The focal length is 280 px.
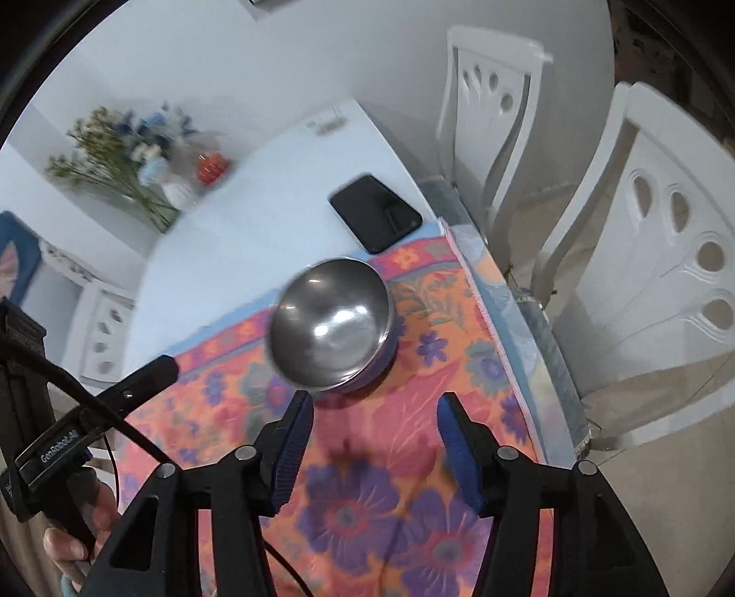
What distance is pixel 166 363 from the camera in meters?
0.135

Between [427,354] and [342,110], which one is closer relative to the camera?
[427,354]

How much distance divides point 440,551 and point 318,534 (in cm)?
11.5

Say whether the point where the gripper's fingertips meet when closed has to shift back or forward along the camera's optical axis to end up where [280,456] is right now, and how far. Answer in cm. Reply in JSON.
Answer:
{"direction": "back", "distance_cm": 5.3}

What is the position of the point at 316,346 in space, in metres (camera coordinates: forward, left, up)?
(0.262, 0.049, -0.018)

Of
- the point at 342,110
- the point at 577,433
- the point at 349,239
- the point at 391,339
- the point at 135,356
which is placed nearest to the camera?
the point at 391,339

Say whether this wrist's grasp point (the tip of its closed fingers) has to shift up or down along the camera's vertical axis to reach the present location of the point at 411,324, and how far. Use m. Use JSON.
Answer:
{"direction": "up", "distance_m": 0.038}

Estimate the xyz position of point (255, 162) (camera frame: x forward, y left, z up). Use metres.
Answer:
(0.619, 0.302, 0.434)

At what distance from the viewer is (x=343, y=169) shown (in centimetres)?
43.4

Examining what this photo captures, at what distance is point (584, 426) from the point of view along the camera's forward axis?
15.48 inches

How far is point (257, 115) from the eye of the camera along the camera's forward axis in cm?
59.2

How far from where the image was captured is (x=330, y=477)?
23.4cm

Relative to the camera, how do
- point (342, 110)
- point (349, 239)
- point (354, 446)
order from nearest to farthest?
point (354, 446), point (349, 239), point (342, 110)

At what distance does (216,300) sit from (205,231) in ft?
0.864

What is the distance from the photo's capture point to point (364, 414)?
24.6 cm

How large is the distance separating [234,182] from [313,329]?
1.981ft

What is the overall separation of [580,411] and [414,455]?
16.02 inches

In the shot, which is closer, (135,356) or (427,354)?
(427,354)

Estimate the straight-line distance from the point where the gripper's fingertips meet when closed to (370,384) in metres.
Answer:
0.128

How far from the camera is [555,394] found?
204 millimetres

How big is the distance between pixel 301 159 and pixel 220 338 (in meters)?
0.407

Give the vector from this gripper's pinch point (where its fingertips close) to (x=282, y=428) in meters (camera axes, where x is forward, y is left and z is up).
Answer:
(-0.039, 0.031, 0.001)

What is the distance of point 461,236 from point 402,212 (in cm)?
7.9

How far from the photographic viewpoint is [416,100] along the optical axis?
0.637 meters

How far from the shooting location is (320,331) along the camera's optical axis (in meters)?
0.266

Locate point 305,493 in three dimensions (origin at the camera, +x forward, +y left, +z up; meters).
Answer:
(0.235, 0.062, -0.161)
